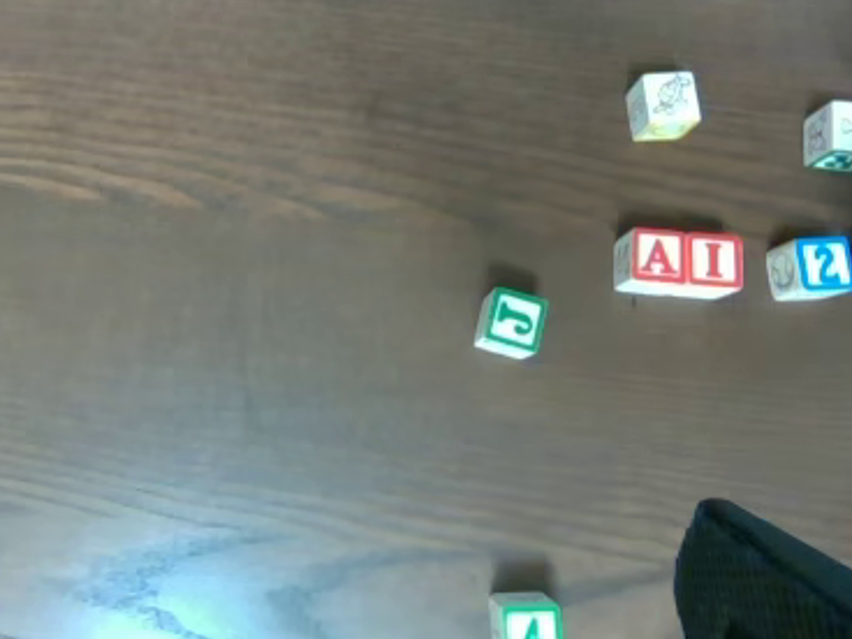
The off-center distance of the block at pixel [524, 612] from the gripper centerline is 0.098 meters right.
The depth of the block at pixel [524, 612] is 0.370 meters.
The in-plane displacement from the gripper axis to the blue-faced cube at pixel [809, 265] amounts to 0.261 meters right and 0.104 meters down.
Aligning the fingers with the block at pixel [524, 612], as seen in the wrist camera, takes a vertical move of 0.243 meters down.
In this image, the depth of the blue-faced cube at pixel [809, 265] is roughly 0.405 meters.
